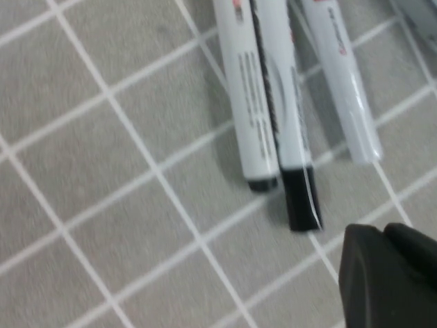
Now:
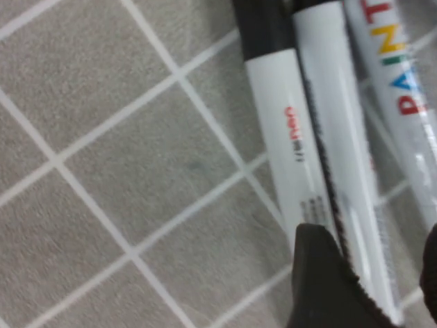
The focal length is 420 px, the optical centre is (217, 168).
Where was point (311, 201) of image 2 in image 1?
[246, 55]
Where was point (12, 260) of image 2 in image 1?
[13, 84]
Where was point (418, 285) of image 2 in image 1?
[326, 147]
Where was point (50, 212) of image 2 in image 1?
[47, 51]
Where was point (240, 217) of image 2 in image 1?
[194, 77]
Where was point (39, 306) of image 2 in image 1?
[31, 125]
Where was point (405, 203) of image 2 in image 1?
[319, 81]
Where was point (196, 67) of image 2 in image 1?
out of view
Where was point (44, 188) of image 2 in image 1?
[44, 31]
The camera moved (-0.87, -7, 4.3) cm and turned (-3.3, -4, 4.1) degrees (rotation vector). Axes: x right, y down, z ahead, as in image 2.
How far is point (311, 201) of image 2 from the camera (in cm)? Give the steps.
In image 1: (246, 55)
Lens distortion: small
Without the rotation = (246, 55) rotated by (3.3, 4, -4.1) degrees = (267, 25)
Shift in y = 25 - 201 = -176 px
Pixels from centre = 25 - 168 = -143 px
Depth = (focal length · move down - pixels from centre · move ahead) / shift = (420 · (-7) - (-143) · 4.3) / (-176) = (-2940 - (-614.9)) / (-176) = -2325.1 / (-176) = 13.2 cm
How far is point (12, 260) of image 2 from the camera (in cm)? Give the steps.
In image 1: (13, 84)
Lens distortion: small
Without the rotation = (13, 84) rotated by (3.3, 4, -4.1) degrees = (40, 75)
Shift in y = 75 - 260 = -185 px
Pixels from centre = 75 - 168 = -93 px
Depth = (focal length · move down - pixels from centre · move ahead) / shift = (420 · (-7) - (-93) · 4.3) / (-185) = (-2940 - (-399.9)) / (-185) = -2540.1 / (-185) = 13.7 cm
